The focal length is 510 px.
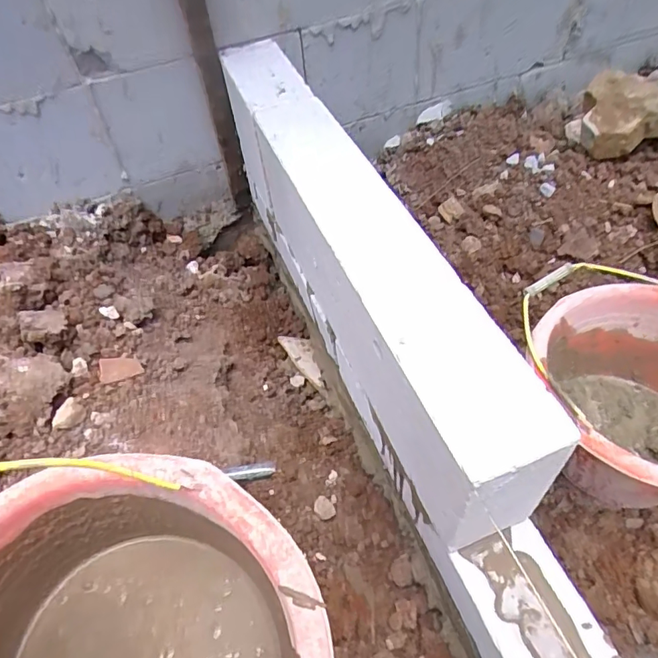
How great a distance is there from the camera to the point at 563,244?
0.958 meters

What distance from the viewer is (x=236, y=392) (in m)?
0.838

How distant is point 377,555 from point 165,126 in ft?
2.648

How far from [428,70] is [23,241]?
864 mm

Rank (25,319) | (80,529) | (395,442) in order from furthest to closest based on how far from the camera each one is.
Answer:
(25,319), (395,442), (80,529)

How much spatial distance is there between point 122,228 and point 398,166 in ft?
1.961

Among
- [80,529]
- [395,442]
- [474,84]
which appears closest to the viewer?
[80,529]

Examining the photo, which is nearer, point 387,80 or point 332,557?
point 332,557

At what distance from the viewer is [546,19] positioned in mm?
1134

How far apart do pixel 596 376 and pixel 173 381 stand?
0.634 meters

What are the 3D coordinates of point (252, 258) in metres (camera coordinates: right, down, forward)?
(-0.161, -0.148, 1.079)

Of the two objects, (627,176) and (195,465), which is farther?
(627,176)

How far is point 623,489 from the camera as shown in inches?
25.27

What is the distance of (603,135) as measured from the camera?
100.1 centimetres

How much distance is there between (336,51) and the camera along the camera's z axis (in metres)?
1.009

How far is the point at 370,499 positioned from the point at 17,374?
1.615 ft

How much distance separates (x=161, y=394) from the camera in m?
0.712

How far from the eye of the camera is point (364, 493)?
741 mm

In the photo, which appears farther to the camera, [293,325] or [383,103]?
[383,103]

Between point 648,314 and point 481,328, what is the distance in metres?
0.384

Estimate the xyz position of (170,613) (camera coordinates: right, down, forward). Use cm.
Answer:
(-13.3, 23.9, 43.1)

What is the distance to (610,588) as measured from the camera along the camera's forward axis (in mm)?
656

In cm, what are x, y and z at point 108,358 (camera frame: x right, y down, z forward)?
(-30.3, 4.1, 70.6)
